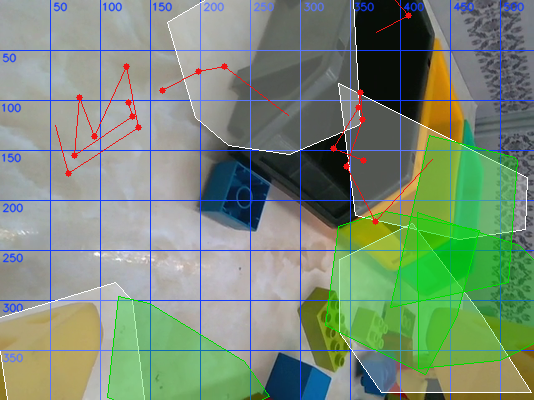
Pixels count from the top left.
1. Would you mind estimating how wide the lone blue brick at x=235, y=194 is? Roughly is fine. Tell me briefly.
The lone blue brick at x=235, y=194 measures 4cm across.
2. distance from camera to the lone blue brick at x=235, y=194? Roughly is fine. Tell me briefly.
In camera coordinates, the lone blue brick at x=235, y=194 has a depth of 19cm.
